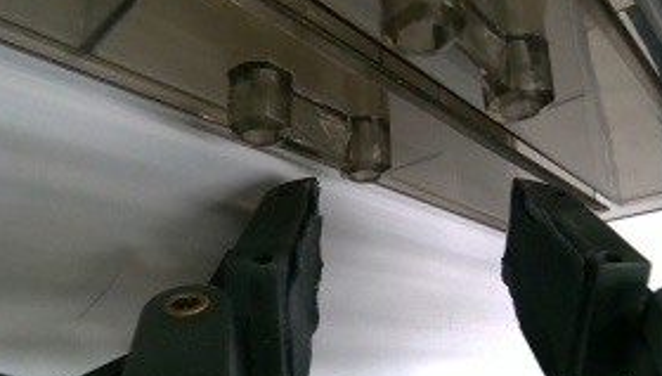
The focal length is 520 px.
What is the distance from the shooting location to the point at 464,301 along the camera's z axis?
0.478 feet

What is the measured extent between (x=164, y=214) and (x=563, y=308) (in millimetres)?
67

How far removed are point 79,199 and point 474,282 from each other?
11.1 cm

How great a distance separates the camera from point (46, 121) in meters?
0.08

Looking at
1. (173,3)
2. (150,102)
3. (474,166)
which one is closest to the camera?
(173,3)

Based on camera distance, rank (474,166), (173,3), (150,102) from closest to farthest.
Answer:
(173,3), (150,102), (474,166)

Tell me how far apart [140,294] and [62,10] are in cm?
4.2

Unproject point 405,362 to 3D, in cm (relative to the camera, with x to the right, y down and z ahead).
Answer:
(1.8, 4.3, 12.1)

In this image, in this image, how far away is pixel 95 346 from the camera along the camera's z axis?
0.08m

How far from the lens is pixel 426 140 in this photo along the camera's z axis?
11.0 cm

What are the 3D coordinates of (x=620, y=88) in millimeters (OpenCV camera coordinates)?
(54, -19, 92)

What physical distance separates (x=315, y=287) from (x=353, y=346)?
0.099 ft

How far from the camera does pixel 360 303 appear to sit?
11.6cm

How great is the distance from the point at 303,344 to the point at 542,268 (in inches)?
1.64

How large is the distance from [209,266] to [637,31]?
0.263ft

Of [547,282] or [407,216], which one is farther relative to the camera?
[407,216]

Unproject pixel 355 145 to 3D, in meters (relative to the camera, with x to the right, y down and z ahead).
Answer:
(0.005, -0.008, 0.101)

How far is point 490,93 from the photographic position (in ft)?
0.26

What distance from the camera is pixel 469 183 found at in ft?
0.43

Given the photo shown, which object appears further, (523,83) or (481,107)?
(481,107)

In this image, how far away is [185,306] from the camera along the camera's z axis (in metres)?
0.07

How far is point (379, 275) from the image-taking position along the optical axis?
0.404 feet
